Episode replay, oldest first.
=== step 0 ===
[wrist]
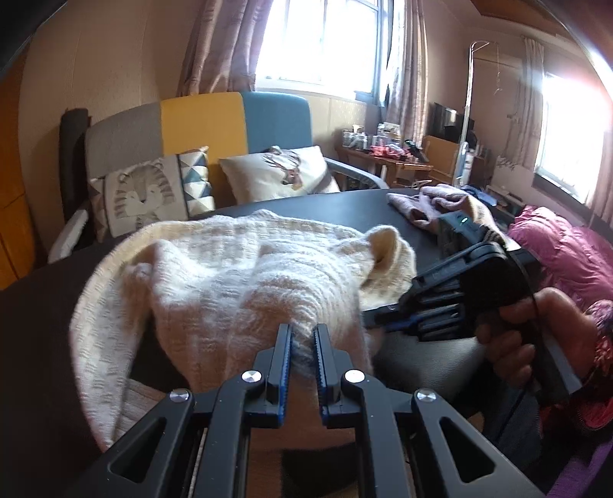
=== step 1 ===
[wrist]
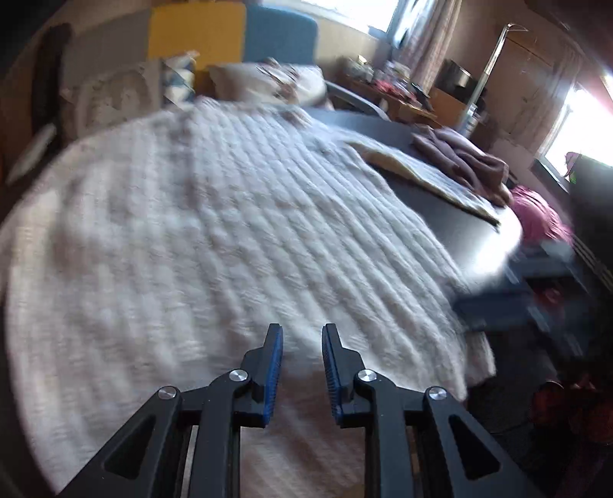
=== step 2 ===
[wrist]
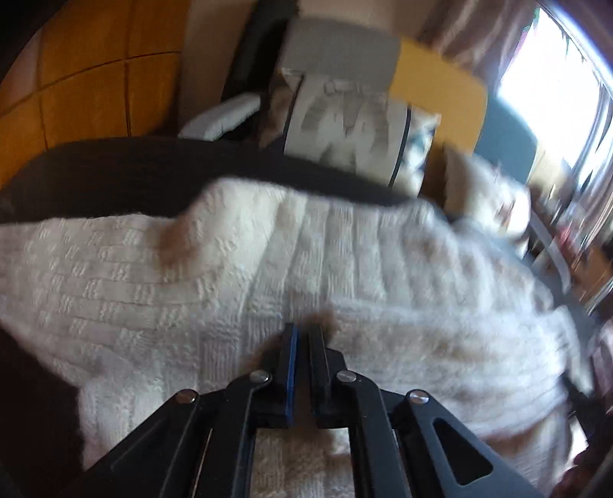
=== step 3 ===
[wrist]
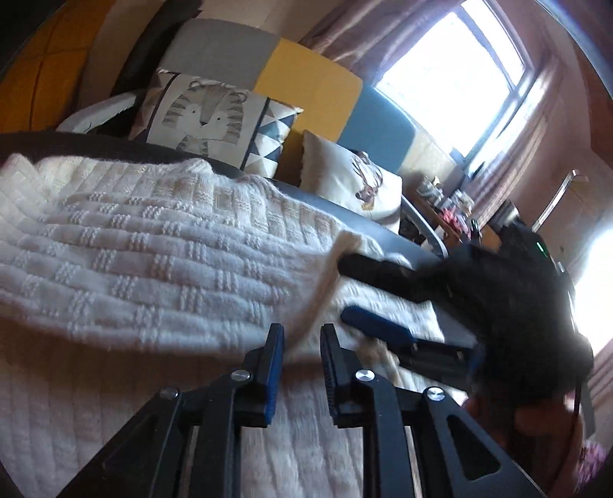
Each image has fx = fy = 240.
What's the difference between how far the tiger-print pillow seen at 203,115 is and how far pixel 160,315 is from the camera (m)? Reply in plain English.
Something like 0.429 metres.

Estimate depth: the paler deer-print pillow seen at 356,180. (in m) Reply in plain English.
Approximately 0.767 metres.

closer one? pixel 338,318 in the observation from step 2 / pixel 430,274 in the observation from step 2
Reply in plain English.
The nearer one is pixel 338,318 in the observation from step 2.

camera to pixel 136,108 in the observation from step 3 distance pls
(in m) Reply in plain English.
It's roughly 0.485 metres from the lens.

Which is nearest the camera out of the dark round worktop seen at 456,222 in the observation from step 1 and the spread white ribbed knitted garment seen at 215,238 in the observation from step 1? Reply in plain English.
The spread white ribbed knitted garment is closest.

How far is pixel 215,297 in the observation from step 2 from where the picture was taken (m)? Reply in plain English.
Estimated at 0.125 metres.

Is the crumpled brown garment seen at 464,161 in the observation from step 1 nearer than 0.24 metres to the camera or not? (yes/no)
no

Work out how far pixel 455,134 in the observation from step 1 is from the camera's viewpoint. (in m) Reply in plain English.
Estimated at 0.501 metres.

